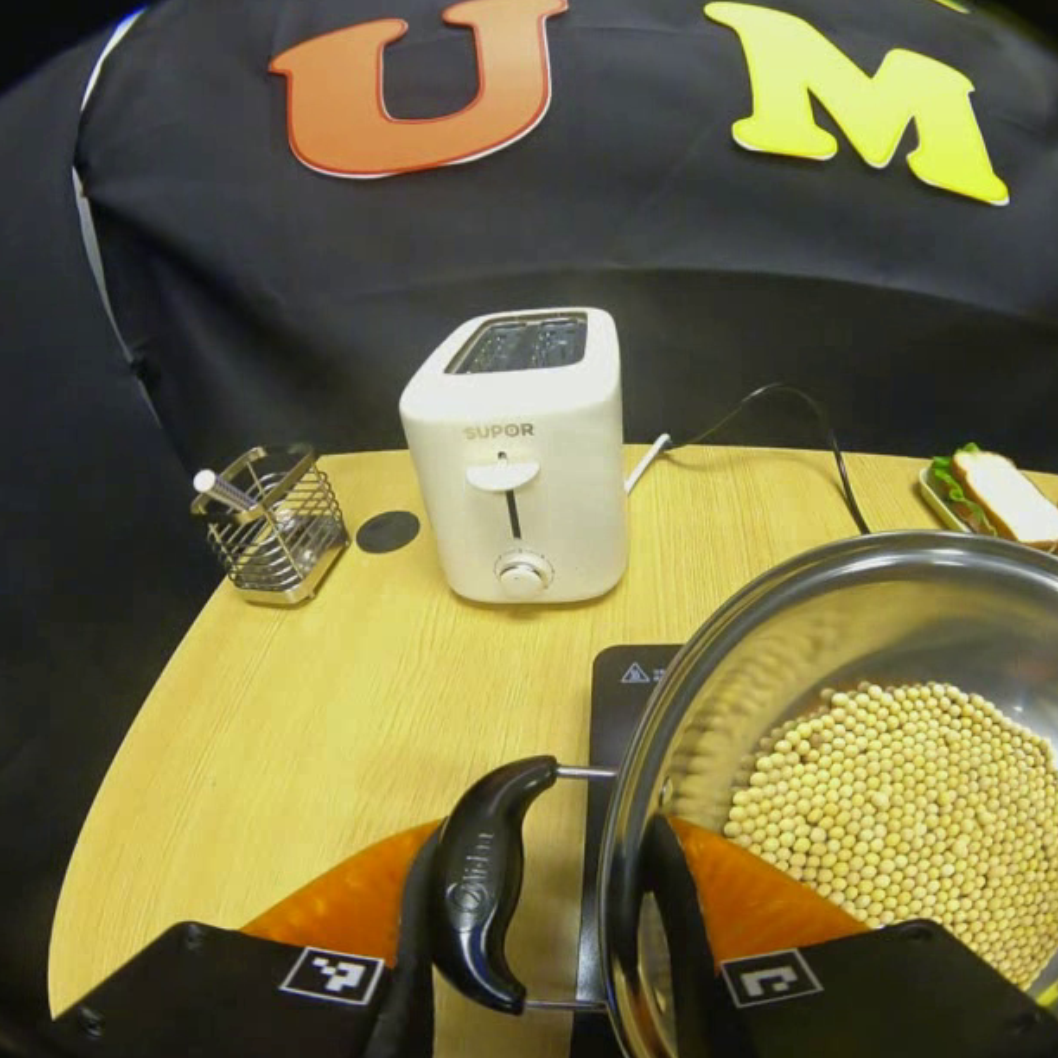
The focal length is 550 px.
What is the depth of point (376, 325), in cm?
46.1
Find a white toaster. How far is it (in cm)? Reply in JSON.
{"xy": [510, 405], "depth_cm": 24.1}
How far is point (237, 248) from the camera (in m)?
0.372
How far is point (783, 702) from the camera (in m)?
0.195
